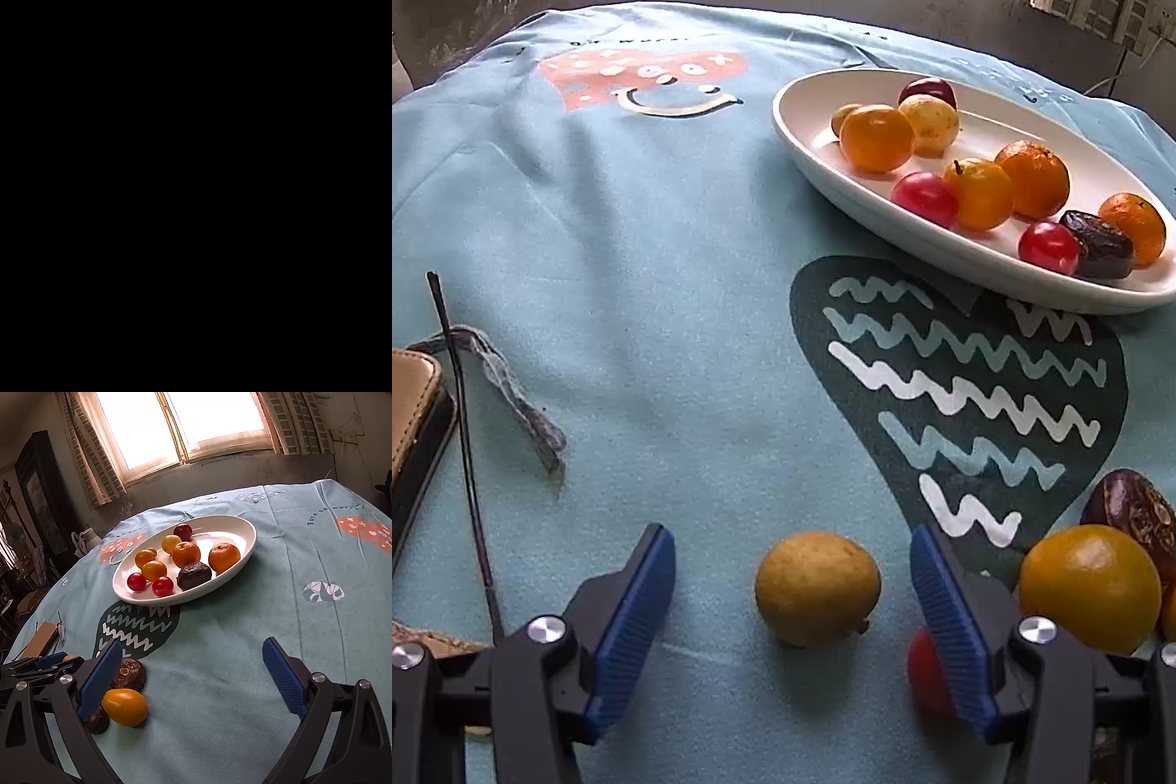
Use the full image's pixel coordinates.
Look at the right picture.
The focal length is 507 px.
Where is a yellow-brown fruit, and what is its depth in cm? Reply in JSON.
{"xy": [818, 589], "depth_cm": 10.4}
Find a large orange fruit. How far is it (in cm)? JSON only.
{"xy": [1090, 589], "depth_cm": 9.9}
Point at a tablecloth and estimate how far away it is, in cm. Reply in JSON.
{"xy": [670, 210], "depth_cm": 20.1}
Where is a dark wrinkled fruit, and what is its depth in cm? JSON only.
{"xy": [1134, 511], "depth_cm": 12.4}
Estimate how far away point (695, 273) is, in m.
0.180
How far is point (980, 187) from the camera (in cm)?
20.2
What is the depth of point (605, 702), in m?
0.066
